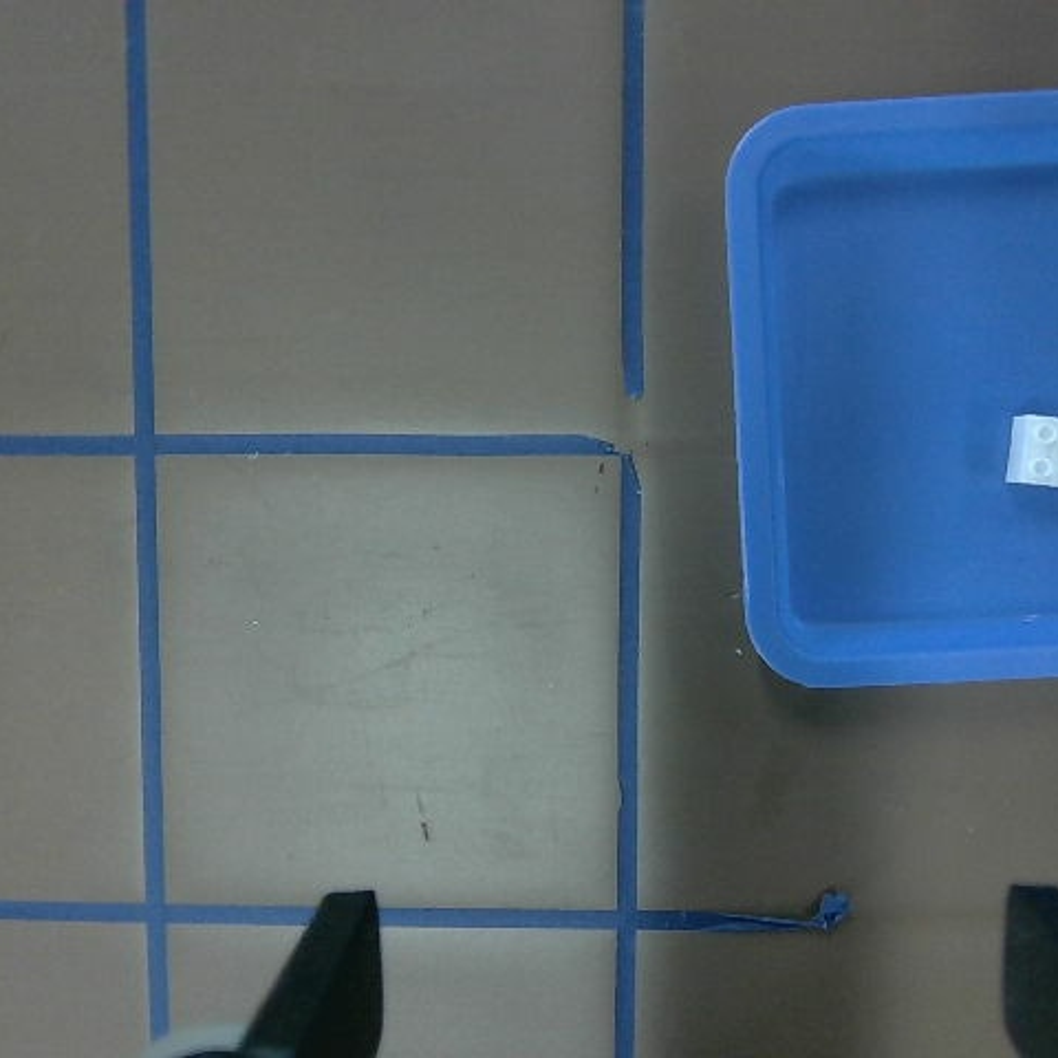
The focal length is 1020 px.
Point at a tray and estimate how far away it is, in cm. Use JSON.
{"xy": [957, 265], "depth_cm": 49.1}
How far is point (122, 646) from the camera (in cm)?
51.8
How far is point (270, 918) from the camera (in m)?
0.53
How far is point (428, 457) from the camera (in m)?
0.51
